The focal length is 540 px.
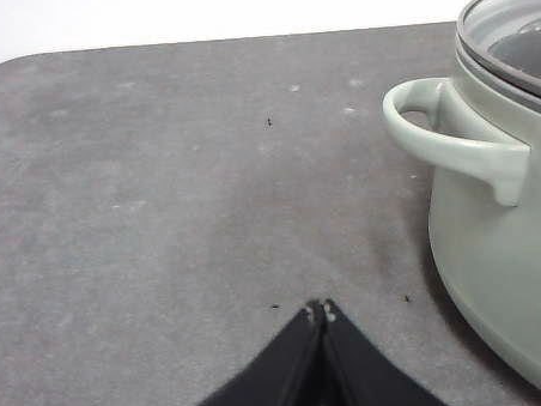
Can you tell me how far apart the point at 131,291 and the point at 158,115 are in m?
0.26

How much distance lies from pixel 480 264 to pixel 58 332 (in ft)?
0.74

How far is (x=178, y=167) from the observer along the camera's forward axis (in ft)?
1.49

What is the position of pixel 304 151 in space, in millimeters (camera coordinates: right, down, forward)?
(29, -43, 455)

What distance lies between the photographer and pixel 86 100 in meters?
0.60

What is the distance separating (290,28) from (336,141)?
33.9 centimetres

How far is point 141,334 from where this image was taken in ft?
0.98

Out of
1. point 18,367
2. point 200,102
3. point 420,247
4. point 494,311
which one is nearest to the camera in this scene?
point 494,311

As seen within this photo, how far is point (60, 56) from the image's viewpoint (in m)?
0.74

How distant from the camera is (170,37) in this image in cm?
75.0

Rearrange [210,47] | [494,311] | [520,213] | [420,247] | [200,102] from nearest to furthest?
[520,213], [494,311], [420,247], [200,102], [210,47]

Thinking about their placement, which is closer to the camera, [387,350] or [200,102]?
[387,350]

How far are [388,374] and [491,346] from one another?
0.18 m

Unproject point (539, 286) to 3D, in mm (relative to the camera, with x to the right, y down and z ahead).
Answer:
(101, 32, 198)

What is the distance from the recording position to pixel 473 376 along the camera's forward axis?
9.88 inches

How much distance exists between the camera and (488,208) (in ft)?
0.68

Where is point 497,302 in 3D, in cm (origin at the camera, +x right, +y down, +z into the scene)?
(9.5, 4.2, 22.1)

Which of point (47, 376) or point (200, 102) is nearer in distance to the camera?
point (47, 376)

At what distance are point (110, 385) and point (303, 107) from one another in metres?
0.34

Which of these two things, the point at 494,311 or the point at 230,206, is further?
the point at 230,206

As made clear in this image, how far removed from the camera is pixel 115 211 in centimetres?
40.5

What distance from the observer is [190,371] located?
10.79 inches

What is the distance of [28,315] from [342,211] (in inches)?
7.98
